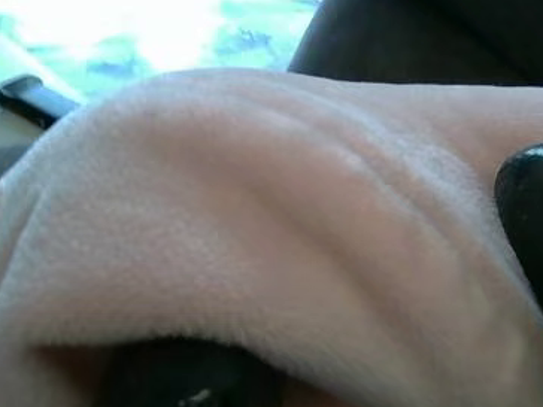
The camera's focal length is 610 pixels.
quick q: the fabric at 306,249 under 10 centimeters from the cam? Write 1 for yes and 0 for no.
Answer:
1
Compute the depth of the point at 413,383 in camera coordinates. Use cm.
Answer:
The depth is 6.2 centimeters.
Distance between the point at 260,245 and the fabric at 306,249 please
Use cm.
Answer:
Close to 0.5 centimeters.
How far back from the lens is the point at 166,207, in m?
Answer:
0.062 meters or so.
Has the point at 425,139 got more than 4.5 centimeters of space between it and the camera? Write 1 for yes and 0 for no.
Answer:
1
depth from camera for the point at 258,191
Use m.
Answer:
Estimated at 0.064 meters.
